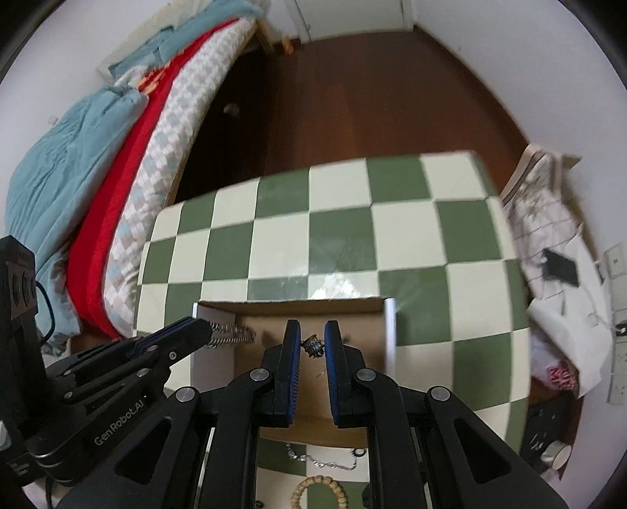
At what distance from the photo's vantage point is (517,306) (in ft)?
0.608

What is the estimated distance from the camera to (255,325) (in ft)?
0.848

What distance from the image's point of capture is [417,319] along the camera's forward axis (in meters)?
0.216

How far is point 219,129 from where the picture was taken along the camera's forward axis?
1.111 meters

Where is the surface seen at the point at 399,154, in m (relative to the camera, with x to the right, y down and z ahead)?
(0.319, -0.403, 0.767)

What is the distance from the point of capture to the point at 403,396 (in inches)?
2.69

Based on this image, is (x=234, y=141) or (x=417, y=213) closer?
(x=417, y=213)

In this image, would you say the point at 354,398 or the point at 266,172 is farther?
the point at 266,172

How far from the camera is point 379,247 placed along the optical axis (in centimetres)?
24.8

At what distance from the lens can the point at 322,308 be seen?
211 mm

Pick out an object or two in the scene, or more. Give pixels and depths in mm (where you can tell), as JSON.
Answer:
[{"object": "bag", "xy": [549, 235]}, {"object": "open cardboard box", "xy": [388, 333], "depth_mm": 158}, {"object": "silver bracelet", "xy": [320, 464]}, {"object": "wooden bead bracelet", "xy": [319, 493]}, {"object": "small black ring", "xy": [357, 453]}, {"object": "small dark charm", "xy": [312, 347], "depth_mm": 147}]

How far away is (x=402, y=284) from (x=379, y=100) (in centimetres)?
102.6

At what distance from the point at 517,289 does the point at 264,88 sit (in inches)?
60.48

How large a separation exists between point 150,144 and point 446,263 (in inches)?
26.41

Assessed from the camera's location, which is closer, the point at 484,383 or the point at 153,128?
the point at 484,383

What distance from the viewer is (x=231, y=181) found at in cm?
94.4

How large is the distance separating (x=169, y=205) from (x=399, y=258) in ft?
1.623

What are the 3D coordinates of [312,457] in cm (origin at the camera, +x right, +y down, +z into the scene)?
(0.1, 20.4, 19.9)
